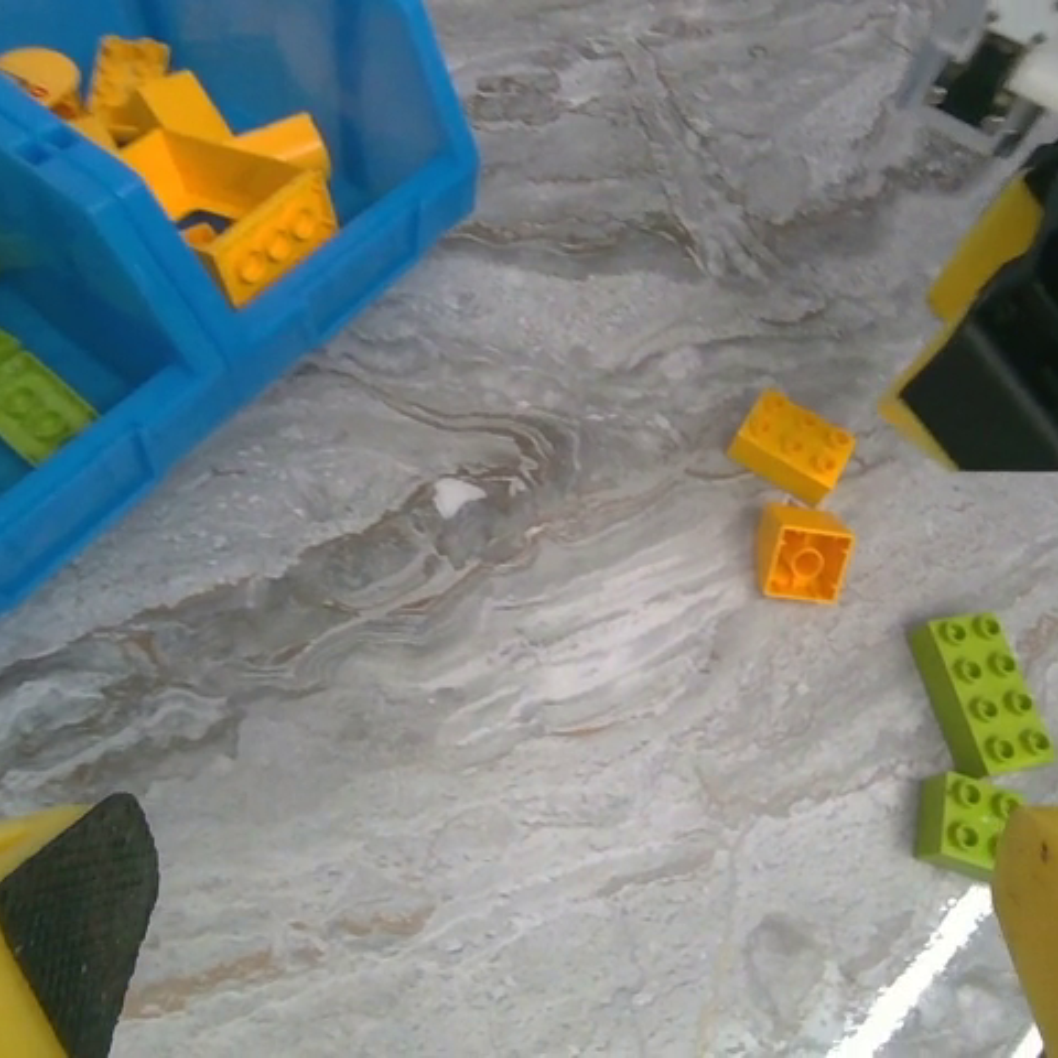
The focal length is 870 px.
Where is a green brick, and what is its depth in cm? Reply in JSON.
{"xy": [986, 706], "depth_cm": 34.1}
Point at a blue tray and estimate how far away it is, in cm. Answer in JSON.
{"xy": [104, 292], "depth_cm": 31.3}
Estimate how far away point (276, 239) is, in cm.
34.6
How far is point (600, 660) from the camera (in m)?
0.35
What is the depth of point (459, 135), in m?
0.37
